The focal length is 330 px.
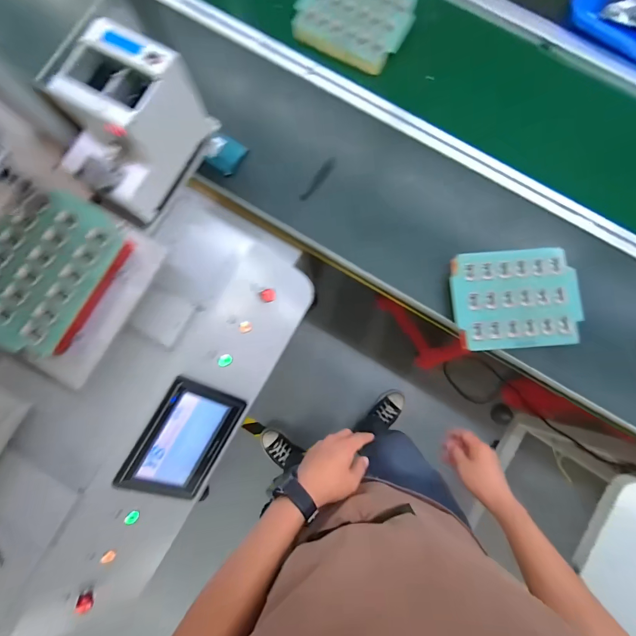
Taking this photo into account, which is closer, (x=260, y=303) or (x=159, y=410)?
(x=159, y=410)

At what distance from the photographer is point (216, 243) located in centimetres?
58.6

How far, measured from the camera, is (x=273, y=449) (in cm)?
123.7

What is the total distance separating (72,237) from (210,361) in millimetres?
271

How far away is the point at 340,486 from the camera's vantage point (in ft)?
1.371

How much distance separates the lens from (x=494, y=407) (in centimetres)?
127.0

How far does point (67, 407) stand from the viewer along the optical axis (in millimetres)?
492

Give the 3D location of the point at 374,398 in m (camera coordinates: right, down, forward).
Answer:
(0.236, 0.337, 1.349)

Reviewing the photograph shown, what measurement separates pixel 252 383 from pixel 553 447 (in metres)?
1.108

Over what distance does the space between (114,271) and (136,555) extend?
19.22 inches

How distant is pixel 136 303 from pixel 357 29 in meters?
0.701

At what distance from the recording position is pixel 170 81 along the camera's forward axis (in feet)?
1.477

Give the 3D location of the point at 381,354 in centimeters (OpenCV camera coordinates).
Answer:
(26.8, 15.2, 135.5)

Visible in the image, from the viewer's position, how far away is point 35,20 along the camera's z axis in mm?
849

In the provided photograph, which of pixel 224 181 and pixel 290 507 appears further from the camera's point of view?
pixel 224 181

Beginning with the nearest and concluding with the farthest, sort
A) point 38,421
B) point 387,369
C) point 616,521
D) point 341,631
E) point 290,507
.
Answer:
1. point 341,631
2. point 290,507
3. point 38,421
4. point 616,521
5. point 387,369

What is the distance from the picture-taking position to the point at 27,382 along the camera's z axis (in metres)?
0.462

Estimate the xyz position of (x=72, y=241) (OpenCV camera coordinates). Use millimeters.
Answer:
(-347, -108, 463)

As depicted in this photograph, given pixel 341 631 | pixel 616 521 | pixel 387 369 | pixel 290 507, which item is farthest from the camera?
pixel 387 369

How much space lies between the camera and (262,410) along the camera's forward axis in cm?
123.6

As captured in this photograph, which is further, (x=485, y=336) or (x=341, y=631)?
(x=485, y=336)

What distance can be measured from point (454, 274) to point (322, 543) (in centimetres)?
49.2

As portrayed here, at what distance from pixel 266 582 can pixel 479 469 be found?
1.115 ft
